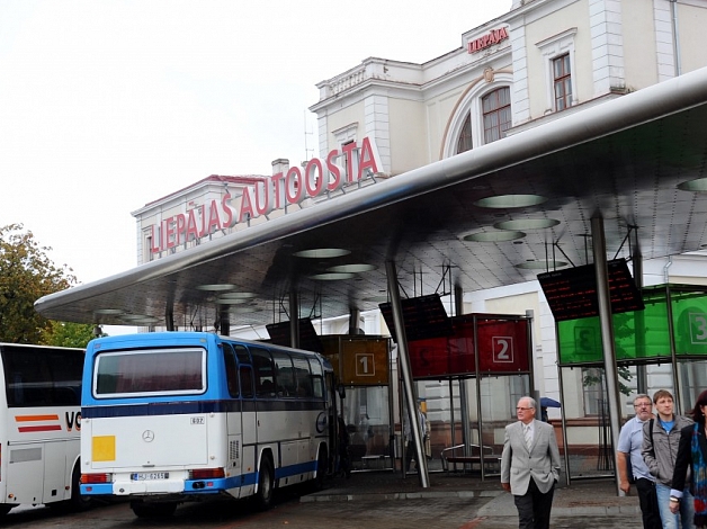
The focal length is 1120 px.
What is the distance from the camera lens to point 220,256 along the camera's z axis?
65.6 ft

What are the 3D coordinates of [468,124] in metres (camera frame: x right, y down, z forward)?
(4.53, -5.50, 43.90)

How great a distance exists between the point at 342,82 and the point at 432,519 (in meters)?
33.6

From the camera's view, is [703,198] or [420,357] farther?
[420,357]

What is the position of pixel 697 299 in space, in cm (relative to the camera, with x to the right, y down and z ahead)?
(570, 59, 1850)

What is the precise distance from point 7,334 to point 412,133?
59.6 ft

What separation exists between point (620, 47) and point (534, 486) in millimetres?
25268

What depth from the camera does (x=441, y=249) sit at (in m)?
20.9

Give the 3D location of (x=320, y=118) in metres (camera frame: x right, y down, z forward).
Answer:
(-1.45, -6.38, 49.01)

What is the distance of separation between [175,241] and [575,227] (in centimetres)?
3075

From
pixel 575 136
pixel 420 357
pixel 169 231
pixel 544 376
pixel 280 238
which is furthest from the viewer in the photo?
pixel 169 231

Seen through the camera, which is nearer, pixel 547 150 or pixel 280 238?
pixel 547 150

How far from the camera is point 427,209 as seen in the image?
54.5 ft

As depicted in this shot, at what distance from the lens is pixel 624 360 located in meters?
19.0

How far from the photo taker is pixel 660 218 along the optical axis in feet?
61.6

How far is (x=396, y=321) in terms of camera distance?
21.1 metres

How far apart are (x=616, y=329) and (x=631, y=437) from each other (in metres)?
8.12

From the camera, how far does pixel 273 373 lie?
20162 millimetres

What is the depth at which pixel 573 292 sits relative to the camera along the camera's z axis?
18970 millimetres

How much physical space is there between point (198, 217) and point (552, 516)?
32753 millimetres

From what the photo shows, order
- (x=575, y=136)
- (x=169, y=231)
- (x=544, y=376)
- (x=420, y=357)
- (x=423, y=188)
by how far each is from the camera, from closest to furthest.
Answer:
(x=575, y=136) → (x=423, y=188) → (x=420, y=357) → (x=544, y=376) → (x=169, y=231)

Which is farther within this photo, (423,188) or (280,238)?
(280,238)

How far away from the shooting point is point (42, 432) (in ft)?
62.0
